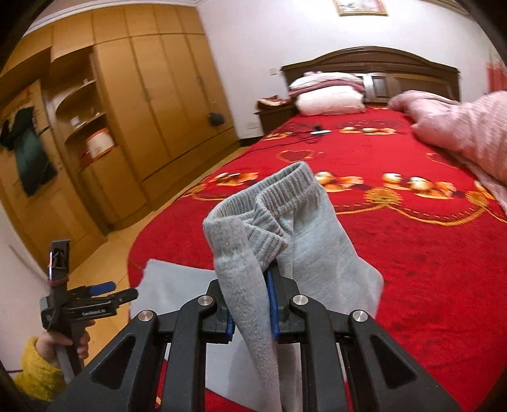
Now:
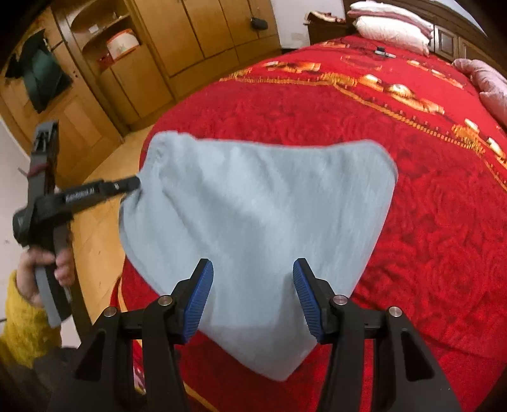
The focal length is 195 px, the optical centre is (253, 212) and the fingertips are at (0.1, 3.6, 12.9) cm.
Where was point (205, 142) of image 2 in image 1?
[172, 265]
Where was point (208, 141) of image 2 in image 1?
[174, 264]
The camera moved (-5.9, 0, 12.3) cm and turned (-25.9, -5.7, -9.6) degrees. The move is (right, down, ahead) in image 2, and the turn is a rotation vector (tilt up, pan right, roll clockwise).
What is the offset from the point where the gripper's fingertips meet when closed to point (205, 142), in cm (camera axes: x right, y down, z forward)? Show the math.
In image 1: (172, 265)
Lens distortion: too large to triangulate
Estimated depth ≈ 23.8 cm
Right of the camera ≈ -6.4 cm
Down from the camera ≈ -9.2 cm
From the fingertips = (right, down, depth) − fingertips = (-6.4, -9.2, 23.8) − (0.1, 3.6, 12.9) = (-6.5, -12.8, 10.9) cm
Between the fingers? no
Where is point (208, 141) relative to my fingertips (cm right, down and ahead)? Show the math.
In image 1: (174, 264)
Lens distortion: too large to triangulate
Estimated depth ≈ 23.9 cm
Right of the camera ≈ -6.0 cm
Down from the camera ≈ -9.4 cm
From the fingertips = (right, down, depth) − fingertips = (-6.0, -9.4, 23.9) − (0.1, 3.6, 12.9) = (-6.1, -13.0, 11.0) cm
Between the fingers? no
